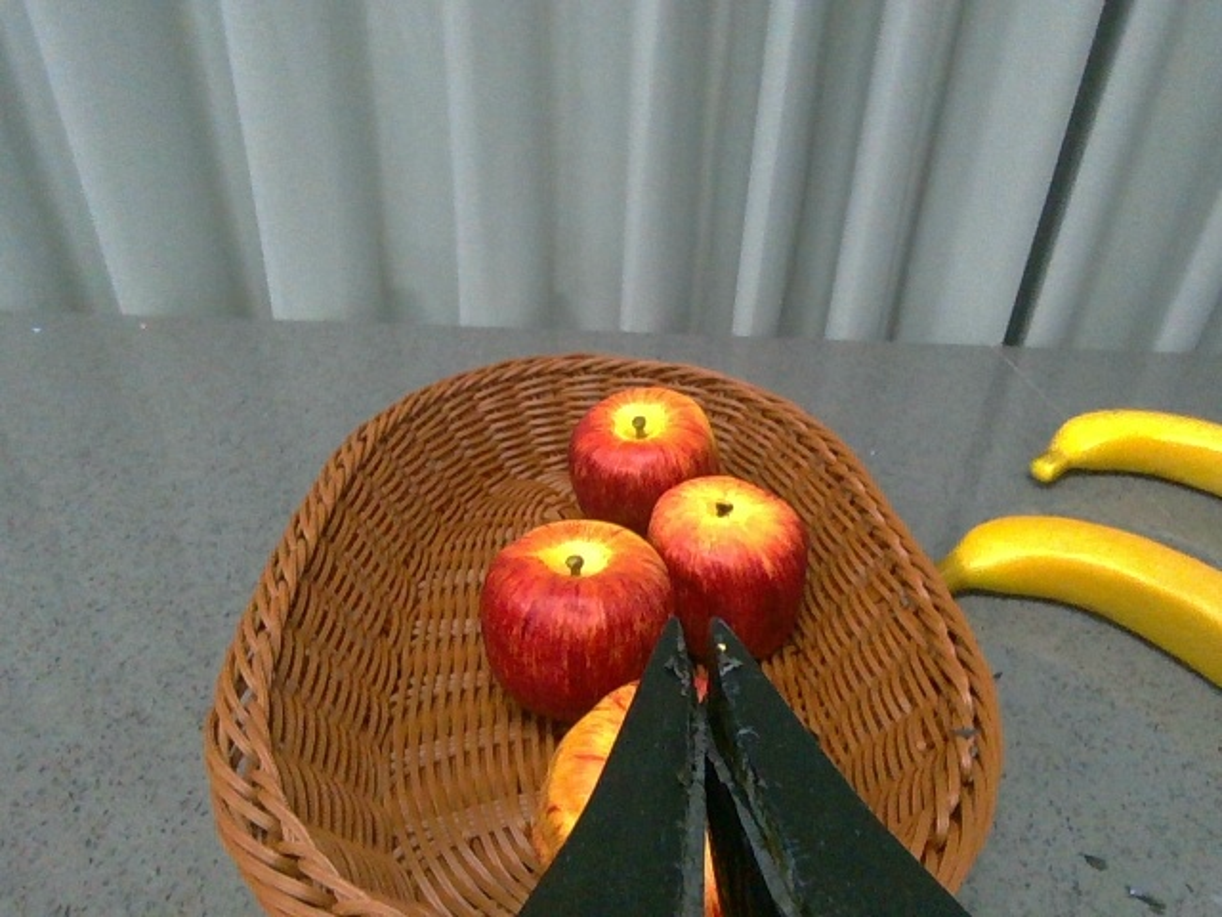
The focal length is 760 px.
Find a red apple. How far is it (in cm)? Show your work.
Location: (732, 543)
Endpoints: (706, 476), (770, 652)
Size in the image = √((770 - 706)² + (652 - 476)²) = 187 px
Real size ≈ 7.5 cm
Depth = focal length × real size / size in the image = 760 × 7.5 / 187 = 30.5 cm
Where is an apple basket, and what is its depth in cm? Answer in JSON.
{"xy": [375, 768], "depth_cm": 25.8}
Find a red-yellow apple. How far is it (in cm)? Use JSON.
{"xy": [579, 759], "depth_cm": 18.8}
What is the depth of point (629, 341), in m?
0.661
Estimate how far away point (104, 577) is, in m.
0.364
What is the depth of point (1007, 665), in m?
0.334
